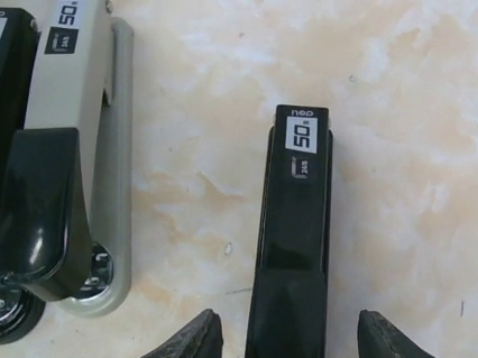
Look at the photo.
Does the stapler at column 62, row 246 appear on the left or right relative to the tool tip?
left
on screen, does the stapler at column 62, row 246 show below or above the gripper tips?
above
